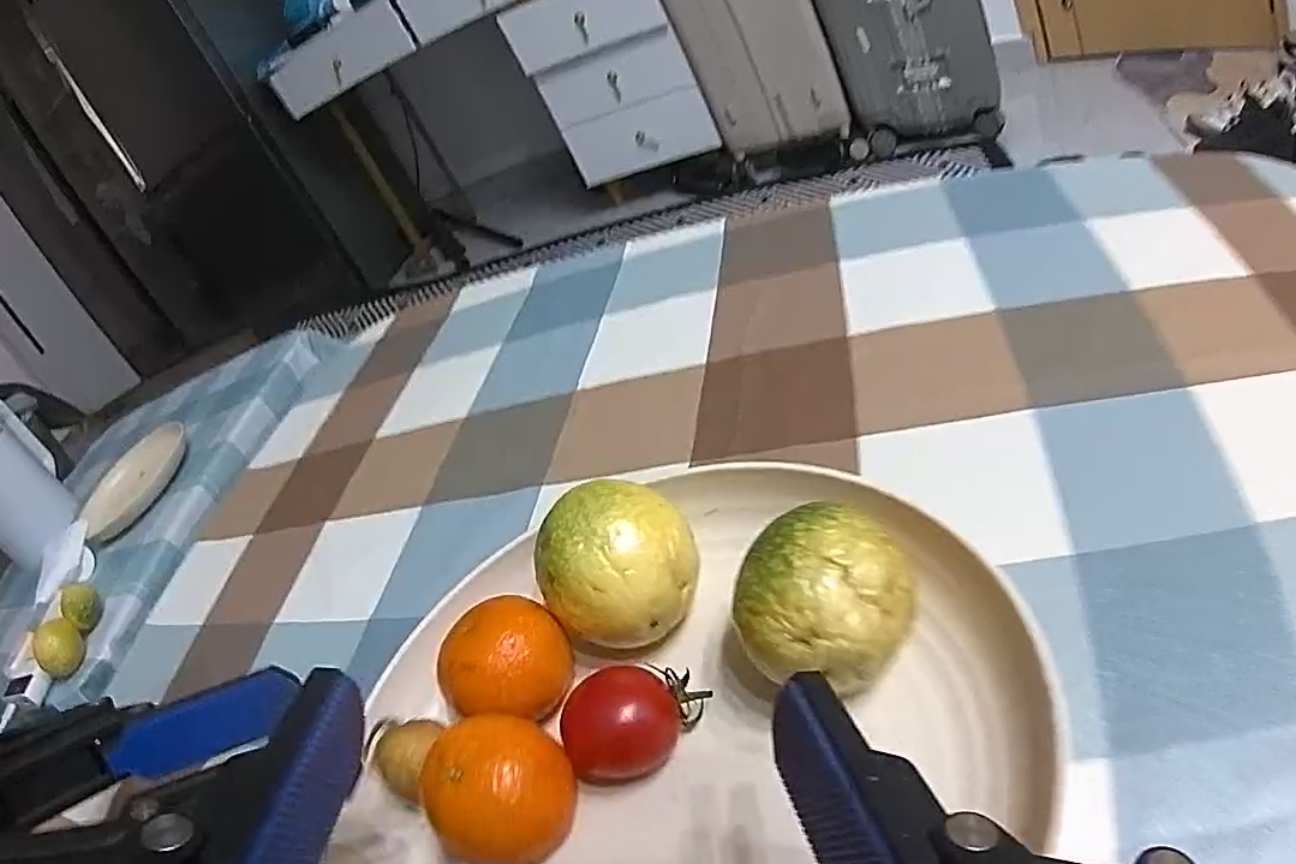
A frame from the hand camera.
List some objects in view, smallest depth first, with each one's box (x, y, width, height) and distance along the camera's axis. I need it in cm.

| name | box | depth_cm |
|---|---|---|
| yellow-green passion fruit | [733, 502, 185, 194] | 16.0 |
| red cherry tomato | [560, 665, 127, 117] | 18.0 |
| yellow-green passion fruit | [534, 479, 165, 171] | 19.9 |
| small brown fruit | [370, 720, 74, 85] | 20.5 |
| beige round plate | [79, 422, 108, 121] | 81.4 |

